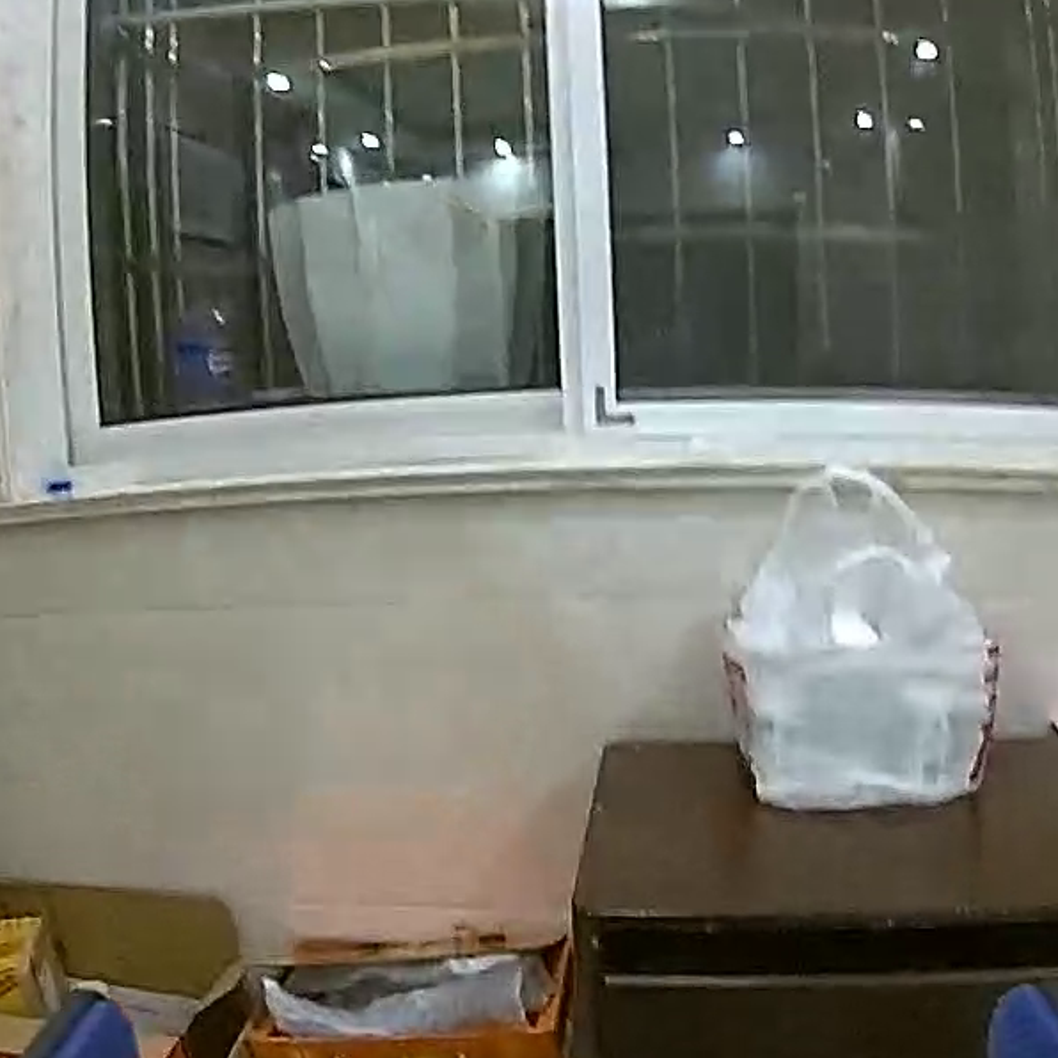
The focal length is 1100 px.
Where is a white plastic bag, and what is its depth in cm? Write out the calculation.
Position in the image: (861, 671)
Opposite edges: (725, 639), (991, 639)
Size in pixels = 991 - 725 = 266 px
Real size ~ 25.9 cm
Distance = focal length * real size / size in pixels = 1100 * 25.9 / 266 = 107.1 cm
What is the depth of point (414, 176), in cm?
125.0
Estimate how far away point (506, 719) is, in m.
1.277
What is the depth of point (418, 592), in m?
1.244
